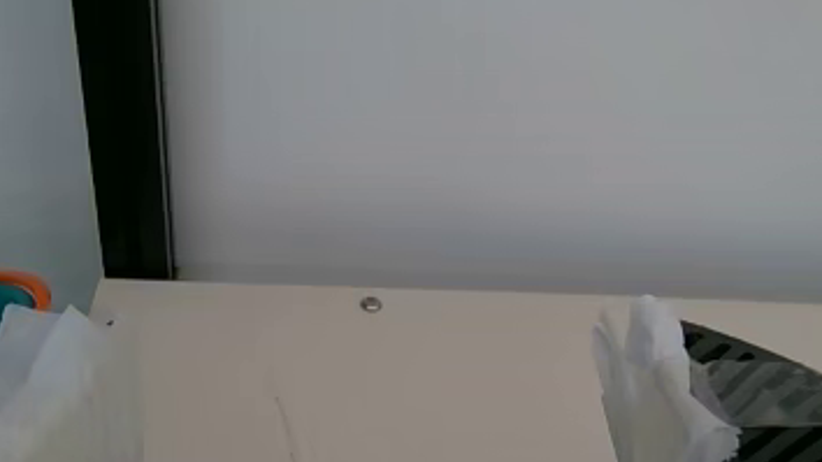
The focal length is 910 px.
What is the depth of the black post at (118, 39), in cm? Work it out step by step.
Physical span ≈ 4.4 cm
Edge pixels: (77, 42), (158, 37)
Span in pixels = √((158 - 77)² + (42 - 37)²) = 81 px
Distance from the camera = focal length · physical span / span in pixels = 910 · 4.4 / 81 = 49.4 cm
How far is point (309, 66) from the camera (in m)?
0.555
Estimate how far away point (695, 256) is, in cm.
66.0
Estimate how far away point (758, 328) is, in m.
0.623
